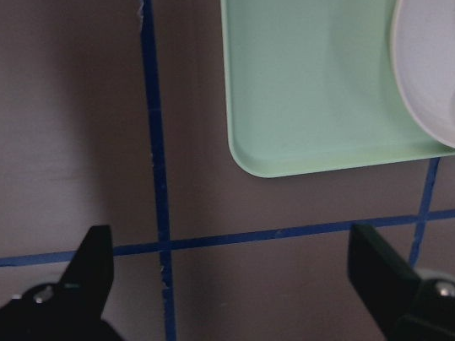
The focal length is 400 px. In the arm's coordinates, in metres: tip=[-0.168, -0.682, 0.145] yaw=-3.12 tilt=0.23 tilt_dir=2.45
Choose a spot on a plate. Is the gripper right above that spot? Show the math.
Plate: pixel (427, 30)
Going straight down, the gripper lands at: (186, 123)
Offset right in the picture ≈ 0.181 m
Offset up in the picture ≈ 0.060 m
Picture right, in the arm's axes = (cos(yaw), sin(yaw)) = (cos(-3.12), sin(-3.12)) = (-1.000, -0.022)
Picture up, in the arm's axes = (-sin(yaw), cos(yaw)) = (0.022, -1.000)
Move = offset right × picture right + offset up × picture up = 0.181 × (-1.000, -0.022) + 0.060 × (0.022, -1.000) = (-0.180, -0.064) m
New position = tip + move = (-0.168, -0.682) + (-0.180, -0.064) = (-0.348, -0.746) m
Length of the move = √((-0.180)² + (-0.064)²) = 0.191 m
Lined up (within 0.02 m)? 0.191 ≥ 0.02, so no
